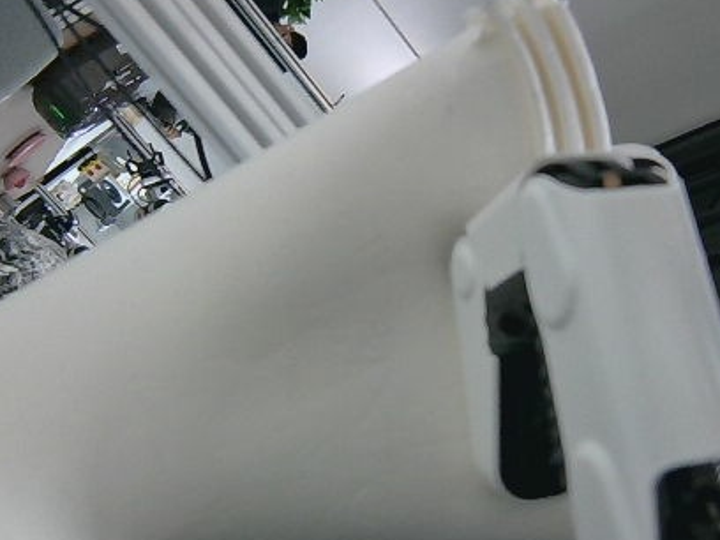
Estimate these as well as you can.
[request] In this image, which is closer: the spot at pixel (x=101, y=442) or the spot at pixel (x=205, y=80)?
[reply] The spot at pixel (x=101, y=442)
[request] Please identify which of the spot at pixel (x=27, y=46) and the spot at pixel (x=235, y=306) is nearest the camera.
[reply] The spot at pixel (x=235, y=306)
[request] what depth is the spot at pixel (x=277, y=180) at
Report lengths in centimeters.
[reply] 13.9 centimetres
[request] Tell me how far into the scene the spot at pixel (x=186, y=533) sits, measured from the camera. Report lengths in centimeters.
[reply] 14.0 centimetres
[request] If I drew a straight line from the spot at pixel (x=27, y=46) to the spot at pixel (x=150, y=292), how long would it be? Report lengths in centimeters.
[reply] 182.0 centimetres
[request] What's the distance from my viewpoint to the spot at pixel (x=150, y=292)? Report lengths in centimeters.
[reply] 14.6 centimetres
